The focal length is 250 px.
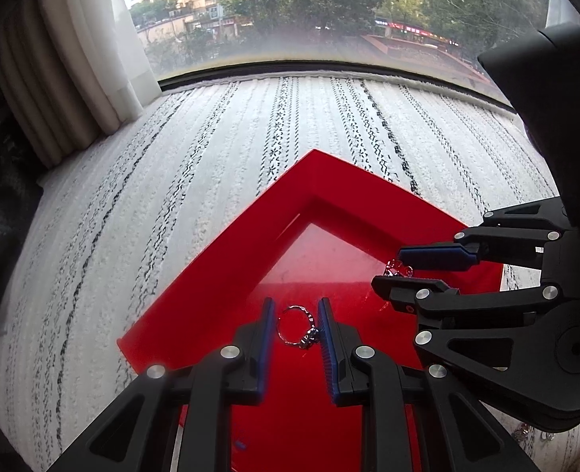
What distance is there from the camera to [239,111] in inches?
13.73

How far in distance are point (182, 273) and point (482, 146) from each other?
464 millimetres

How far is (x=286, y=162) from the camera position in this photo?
267 mm

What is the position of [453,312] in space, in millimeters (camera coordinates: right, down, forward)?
(66, 30, 79)

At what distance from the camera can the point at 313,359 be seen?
0.492 feet

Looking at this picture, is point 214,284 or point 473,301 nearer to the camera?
point 473,301

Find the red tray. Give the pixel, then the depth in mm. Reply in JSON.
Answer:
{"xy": [221, 282], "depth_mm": 164}

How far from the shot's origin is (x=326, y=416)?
0.127m

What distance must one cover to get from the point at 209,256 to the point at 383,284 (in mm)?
108

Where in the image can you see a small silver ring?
(296, 331)

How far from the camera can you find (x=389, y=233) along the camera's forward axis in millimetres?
200

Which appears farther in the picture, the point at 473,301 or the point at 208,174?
the point at 208,174

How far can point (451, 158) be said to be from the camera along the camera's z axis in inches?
10.85

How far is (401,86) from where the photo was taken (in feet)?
1.358

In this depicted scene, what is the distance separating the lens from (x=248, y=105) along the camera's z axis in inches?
14.15

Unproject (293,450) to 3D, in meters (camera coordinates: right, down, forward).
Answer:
(0.002, 0.139, 0.114)

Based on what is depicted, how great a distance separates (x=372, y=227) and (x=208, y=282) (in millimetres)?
142

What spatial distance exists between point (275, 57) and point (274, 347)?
0.543 meters

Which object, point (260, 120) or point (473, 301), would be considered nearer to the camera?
point (473, 301)
